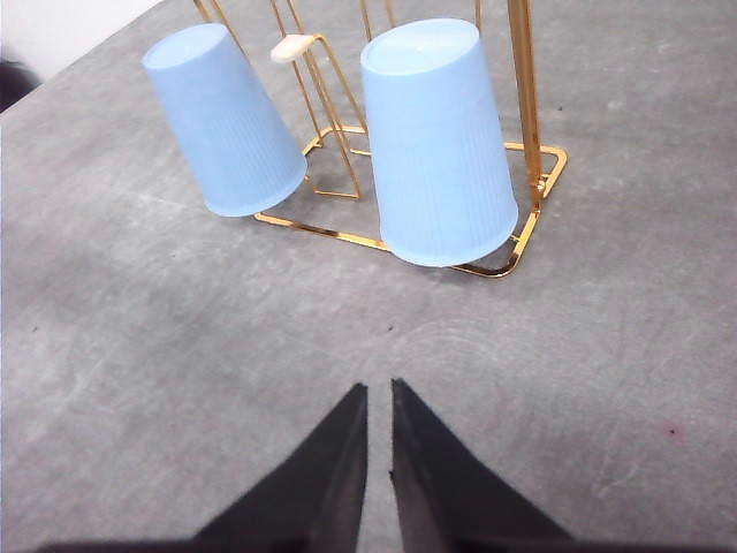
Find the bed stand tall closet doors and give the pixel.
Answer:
I don't see any bed stand tall closet doors in this image.
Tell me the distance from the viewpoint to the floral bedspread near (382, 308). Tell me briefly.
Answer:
I can't see the floral bedspread here.
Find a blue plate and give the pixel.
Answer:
I don't see the blue plate anywhere in the frame.
